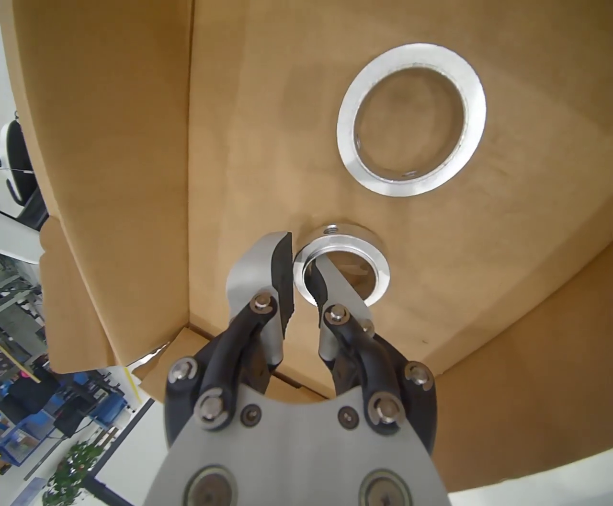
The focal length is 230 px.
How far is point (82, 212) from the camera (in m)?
0.10
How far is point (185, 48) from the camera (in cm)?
9.7
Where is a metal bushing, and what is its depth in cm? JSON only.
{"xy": [437, 58], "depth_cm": 6.6}
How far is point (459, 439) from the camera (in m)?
0.12
